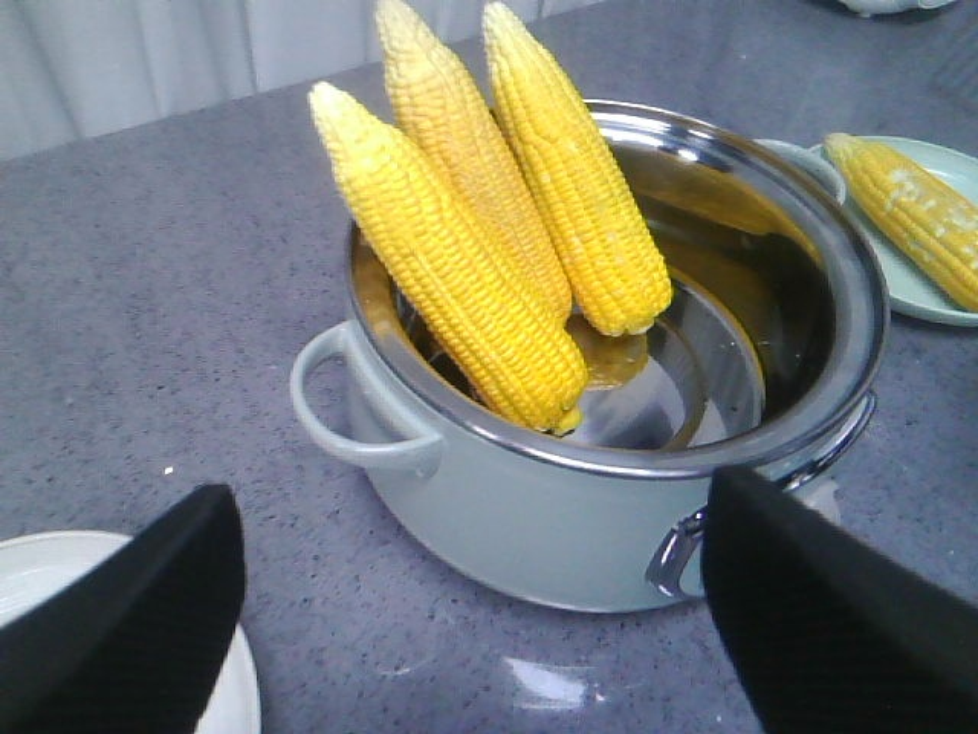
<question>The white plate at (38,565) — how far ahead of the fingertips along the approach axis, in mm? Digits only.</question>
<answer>187</answer>
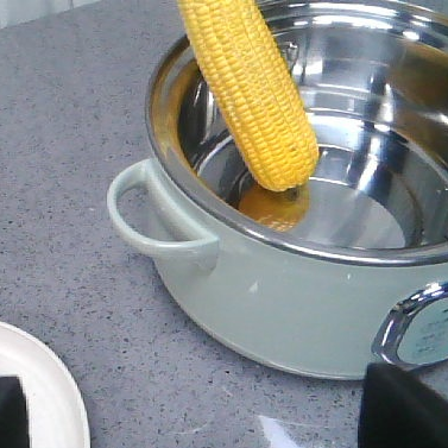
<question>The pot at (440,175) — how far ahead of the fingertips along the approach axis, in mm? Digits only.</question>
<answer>301</answer>
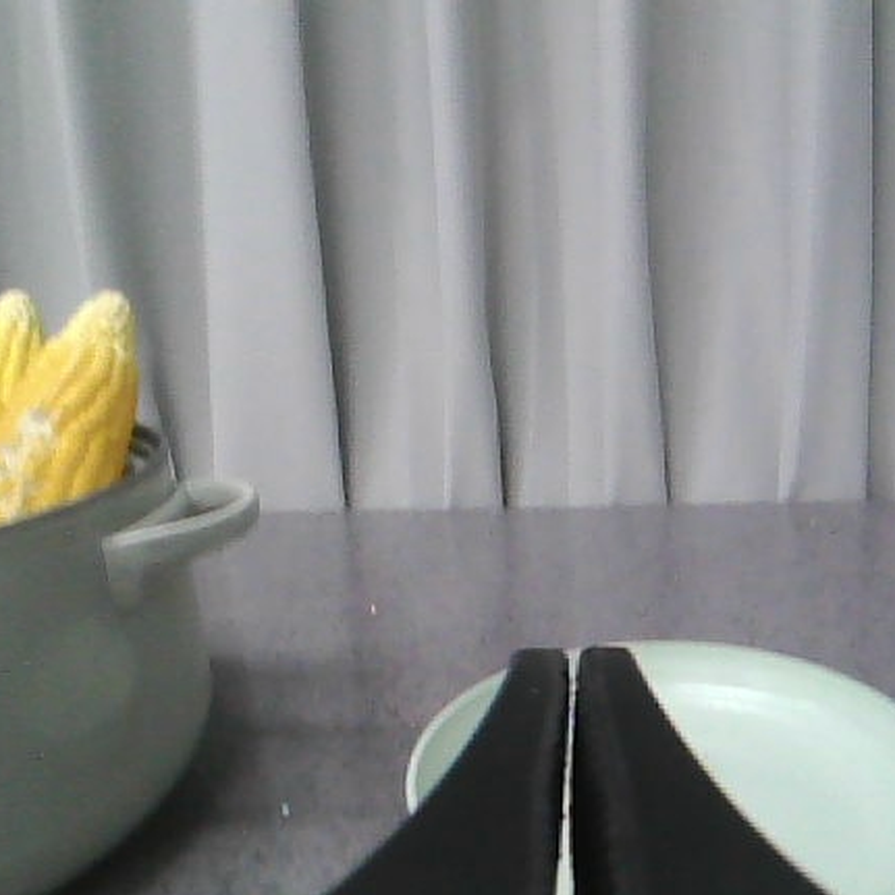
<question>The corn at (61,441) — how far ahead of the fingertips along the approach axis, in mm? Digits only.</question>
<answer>256</answer>
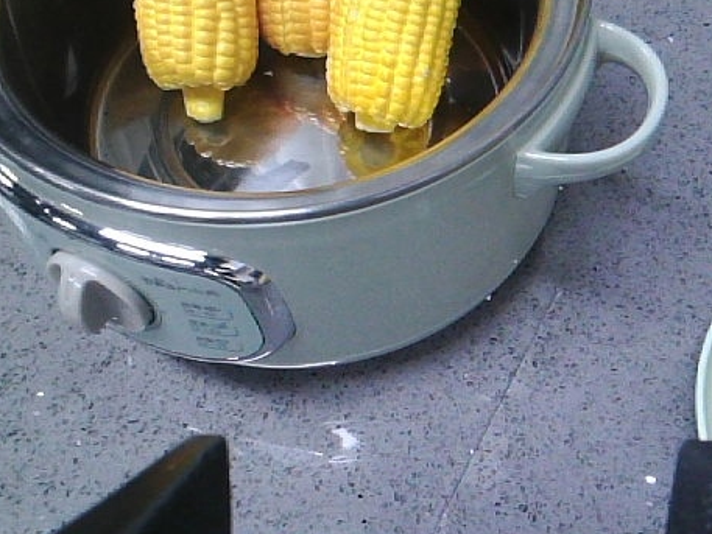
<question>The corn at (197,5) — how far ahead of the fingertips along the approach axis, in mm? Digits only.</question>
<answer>227</answer>
